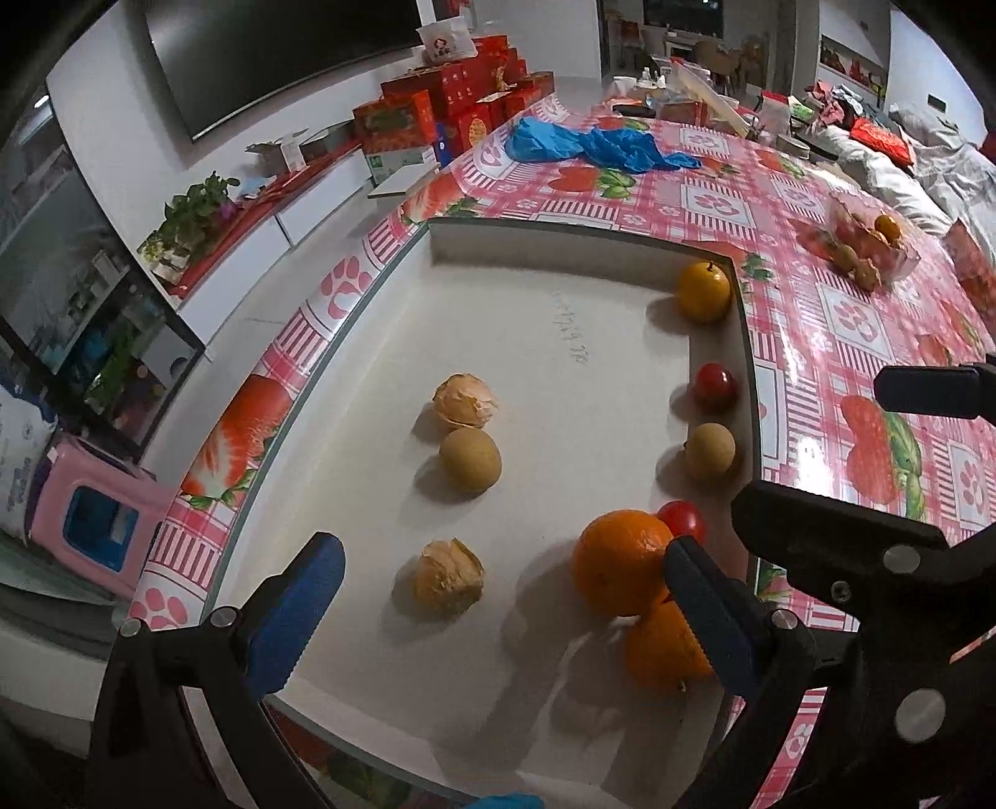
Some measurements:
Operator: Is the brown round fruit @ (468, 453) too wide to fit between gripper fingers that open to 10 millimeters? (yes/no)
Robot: Yes
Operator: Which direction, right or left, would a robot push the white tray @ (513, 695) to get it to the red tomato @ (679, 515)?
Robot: Right
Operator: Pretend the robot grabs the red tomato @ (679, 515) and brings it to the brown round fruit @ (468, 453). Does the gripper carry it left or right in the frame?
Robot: Left
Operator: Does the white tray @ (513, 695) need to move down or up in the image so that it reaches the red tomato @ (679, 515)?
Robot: Up
